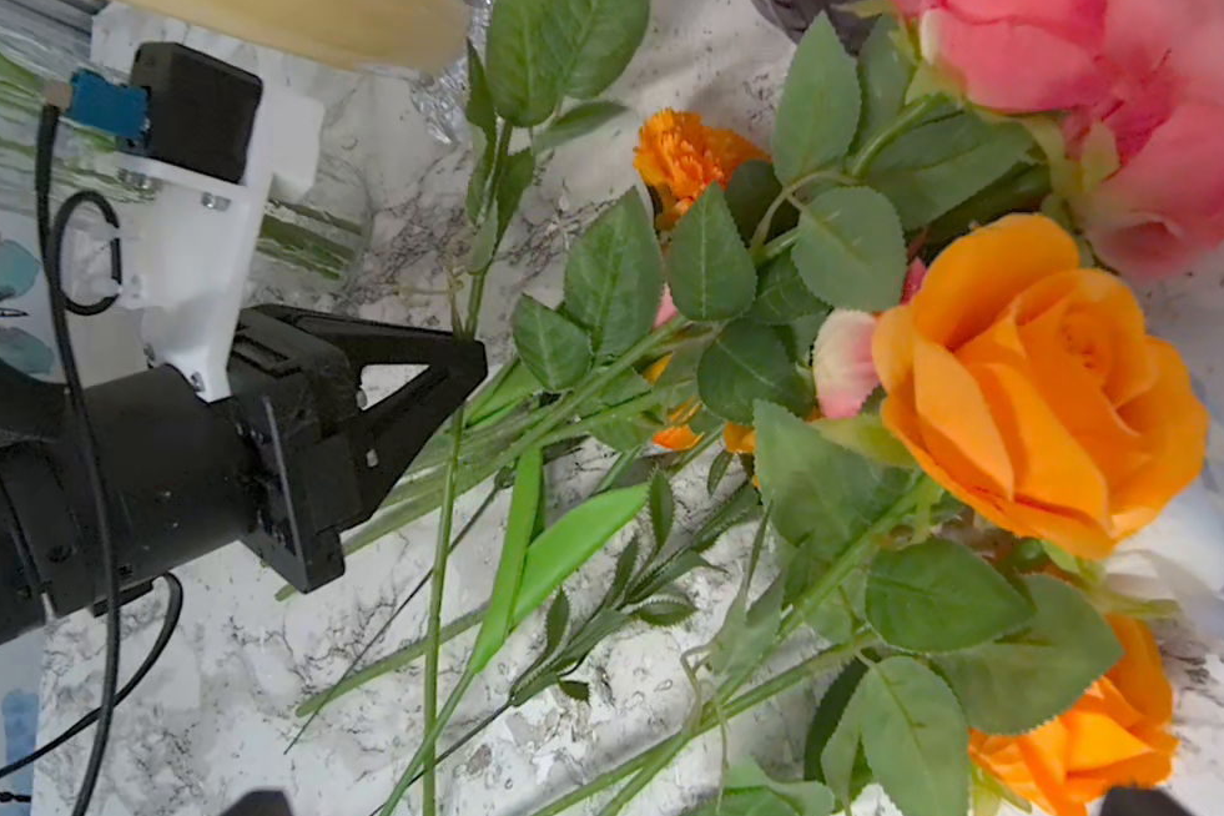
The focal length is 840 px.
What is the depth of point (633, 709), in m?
0.343
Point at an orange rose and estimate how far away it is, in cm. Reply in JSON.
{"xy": [1042, 409], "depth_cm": 17.5}
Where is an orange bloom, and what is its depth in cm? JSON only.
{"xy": [1109, 746], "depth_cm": 21.8}
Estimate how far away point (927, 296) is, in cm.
19.3
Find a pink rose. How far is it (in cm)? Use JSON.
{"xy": [1092, 40], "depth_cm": 20.9}
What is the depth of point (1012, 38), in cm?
20.9
